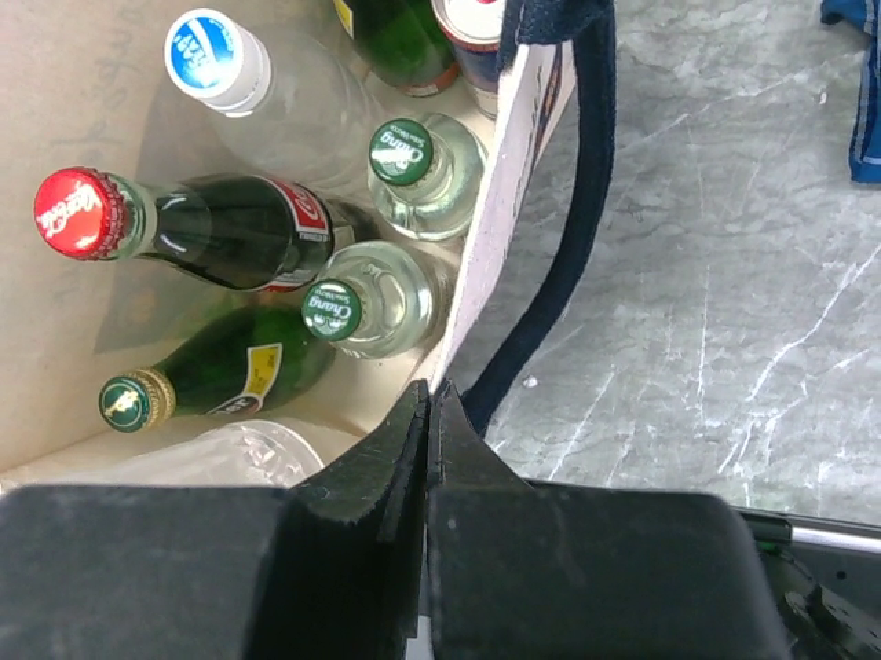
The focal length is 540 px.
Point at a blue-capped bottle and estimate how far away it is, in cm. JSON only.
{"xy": [295, 116], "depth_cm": 22.5}
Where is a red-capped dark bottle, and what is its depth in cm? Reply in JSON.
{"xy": [245, 233], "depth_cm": 22.8}
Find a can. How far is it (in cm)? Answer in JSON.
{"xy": [470, 24], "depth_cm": 24.7}
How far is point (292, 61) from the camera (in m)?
0.214
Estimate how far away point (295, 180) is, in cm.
26.8
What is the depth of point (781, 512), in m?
0.376
